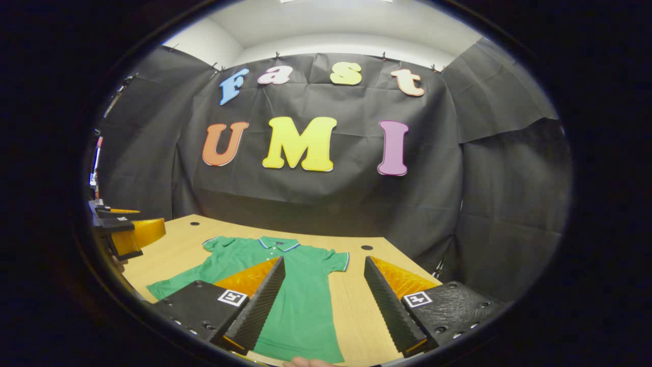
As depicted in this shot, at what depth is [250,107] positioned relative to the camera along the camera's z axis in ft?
2.608

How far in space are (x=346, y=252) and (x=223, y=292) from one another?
61.7cm

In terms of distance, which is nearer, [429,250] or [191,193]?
[429,250]

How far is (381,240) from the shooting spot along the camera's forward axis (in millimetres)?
760

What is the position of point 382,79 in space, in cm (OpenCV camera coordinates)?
(34.6, -78.1, 77.1)

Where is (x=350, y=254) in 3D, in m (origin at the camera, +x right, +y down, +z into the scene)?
(0.092, 0.303, 0.600)

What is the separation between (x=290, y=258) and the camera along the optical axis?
515mm

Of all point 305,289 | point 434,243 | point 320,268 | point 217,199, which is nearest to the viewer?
point 305,289

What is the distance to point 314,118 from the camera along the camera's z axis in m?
0.775

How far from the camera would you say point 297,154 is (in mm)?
766

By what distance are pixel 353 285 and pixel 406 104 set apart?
98.7 cm

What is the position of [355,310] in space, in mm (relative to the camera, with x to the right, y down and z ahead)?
(66, 333, 280)

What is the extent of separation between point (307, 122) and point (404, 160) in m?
0.532

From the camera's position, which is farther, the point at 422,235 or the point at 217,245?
the point at 422,235

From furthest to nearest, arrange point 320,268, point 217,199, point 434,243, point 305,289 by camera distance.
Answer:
point 217,199 → point 434,243 → point 320,268 → point 305,289

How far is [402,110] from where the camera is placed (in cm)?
72.3

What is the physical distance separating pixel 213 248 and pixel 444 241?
1.058 meters

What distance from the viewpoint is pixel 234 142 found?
77.6 centimetres

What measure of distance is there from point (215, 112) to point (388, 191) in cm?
122.7

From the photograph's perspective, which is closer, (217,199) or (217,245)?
(217,245)

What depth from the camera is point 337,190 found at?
747mm

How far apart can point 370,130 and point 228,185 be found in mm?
806

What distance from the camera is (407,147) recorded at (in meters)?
0.704
